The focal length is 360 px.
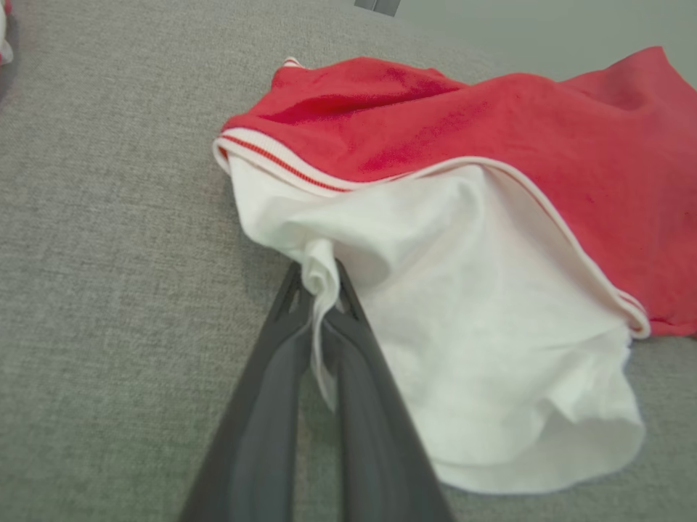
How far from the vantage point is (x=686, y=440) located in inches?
5.42

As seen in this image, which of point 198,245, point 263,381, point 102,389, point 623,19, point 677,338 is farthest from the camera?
point 623,19

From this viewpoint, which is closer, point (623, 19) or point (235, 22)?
point (235, 22)

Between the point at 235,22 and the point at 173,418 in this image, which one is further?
the point at 235,22

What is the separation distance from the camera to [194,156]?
0.130 meters

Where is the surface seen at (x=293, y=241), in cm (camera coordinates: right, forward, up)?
(-1.5, 9.5, 0.5)

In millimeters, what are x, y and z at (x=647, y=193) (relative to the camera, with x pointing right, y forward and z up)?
(120, 153, 27)

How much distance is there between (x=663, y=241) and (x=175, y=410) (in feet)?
0.625

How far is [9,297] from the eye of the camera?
0.086m

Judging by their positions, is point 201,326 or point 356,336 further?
point 201,326

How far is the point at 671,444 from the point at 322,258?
0.145m

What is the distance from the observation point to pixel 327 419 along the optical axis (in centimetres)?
10.0

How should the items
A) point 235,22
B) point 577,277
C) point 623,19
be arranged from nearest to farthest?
point 577,277, point 235,22, point 623,19

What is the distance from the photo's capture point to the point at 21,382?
79mm

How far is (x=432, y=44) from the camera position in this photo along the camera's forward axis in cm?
26.4

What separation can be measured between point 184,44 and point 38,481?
19.0 centimetres

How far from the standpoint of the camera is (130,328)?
9.3 centimetres

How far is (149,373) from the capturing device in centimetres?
9.0

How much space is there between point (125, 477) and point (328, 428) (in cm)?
5.2

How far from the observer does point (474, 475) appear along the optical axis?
0.104 meters

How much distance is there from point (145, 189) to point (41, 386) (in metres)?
0.068

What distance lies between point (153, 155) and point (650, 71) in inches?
10.65

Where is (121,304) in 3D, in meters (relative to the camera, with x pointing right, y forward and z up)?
(-0.065, 0.095, -0.013)
